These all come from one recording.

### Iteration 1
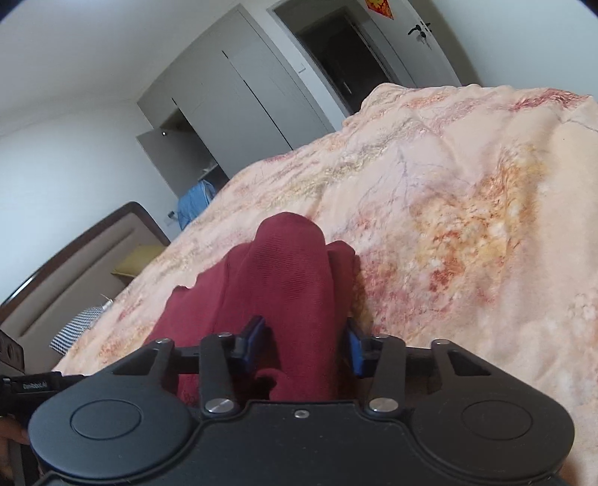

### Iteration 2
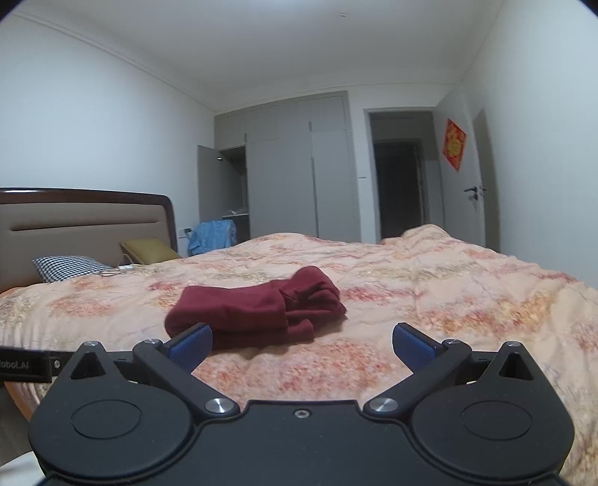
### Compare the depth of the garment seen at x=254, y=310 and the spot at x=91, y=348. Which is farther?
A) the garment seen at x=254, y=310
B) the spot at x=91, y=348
A

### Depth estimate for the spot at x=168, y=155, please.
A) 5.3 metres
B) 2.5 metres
B

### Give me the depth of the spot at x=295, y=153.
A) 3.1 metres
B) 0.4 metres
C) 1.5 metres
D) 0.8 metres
A

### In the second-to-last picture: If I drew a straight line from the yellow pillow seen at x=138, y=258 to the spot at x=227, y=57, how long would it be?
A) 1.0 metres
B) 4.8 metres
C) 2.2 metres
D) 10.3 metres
C

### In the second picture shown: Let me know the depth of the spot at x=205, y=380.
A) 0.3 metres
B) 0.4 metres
A

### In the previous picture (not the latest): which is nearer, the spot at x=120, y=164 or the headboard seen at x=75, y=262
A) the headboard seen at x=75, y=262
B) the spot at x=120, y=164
A

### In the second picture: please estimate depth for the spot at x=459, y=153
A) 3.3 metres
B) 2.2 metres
B

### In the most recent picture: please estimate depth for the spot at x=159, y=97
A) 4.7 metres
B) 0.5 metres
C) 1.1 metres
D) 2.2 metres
D

